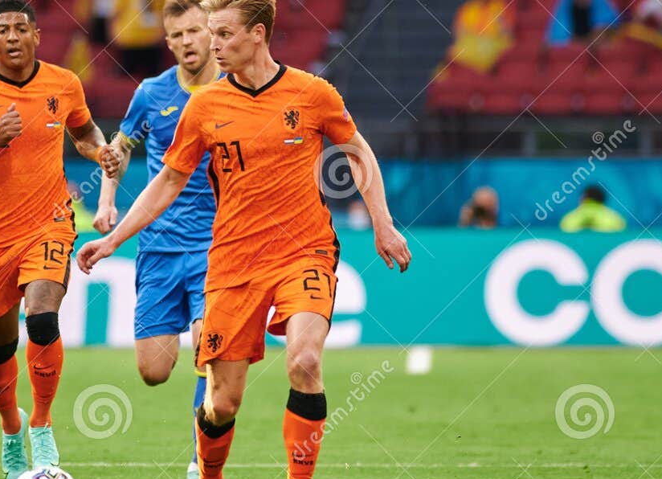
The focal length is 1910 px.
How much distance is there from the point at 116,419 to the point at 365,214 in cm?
753

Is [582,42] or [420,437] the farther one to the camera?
[582,42]

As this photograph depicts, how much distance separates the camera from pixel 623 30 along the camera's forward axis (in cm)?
2482

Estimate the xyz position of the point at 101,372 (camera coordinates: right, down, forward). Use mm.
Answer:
(-2138, 1239, 17749)

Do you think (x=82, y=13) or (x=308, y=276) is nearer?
(x=308, y=276)

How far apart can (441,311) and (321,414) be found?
11.6 m

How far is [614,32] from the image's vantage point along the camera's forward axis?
24.8 meters

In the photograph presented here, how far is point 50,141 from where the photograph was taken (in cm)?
1078

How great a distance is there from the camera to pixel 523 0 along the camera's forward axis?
2550 cm

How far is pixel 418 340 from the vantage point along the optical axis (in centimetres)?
2034

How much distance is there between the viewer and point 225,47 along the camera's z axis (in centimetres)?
870

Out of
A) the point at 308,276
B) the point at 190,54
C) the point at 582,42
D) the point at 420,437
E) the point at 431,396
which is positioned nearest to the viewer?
the point at 308,276

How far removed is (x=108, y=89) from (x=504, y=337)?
722cm

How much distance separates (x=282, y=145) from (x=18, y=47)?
2.29 metres

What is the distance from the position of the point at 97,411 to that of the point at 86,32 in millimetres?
10832

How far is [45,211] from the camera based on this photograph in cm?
1076

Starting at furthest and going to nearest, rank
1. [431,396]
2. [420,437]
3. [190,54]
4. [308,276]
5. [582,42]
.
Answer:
1. [582,42]
2. [431,396]
3. [420,437]
4. [190,54]
5. [308,276]

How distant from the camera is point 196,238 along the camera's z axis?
36.3ft

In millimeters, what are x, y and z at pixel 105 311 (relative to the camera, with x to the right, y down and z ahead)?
(-2375, 756, 20087)

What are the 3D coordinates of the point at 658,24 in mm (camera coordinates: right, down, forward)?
(4175, -2741, 24861)

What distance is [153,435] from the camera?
45.6ft

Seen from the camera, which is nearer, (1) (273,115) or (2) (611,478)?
(1) (273,115)

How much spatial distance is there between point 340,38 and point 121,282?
7123 millimetres
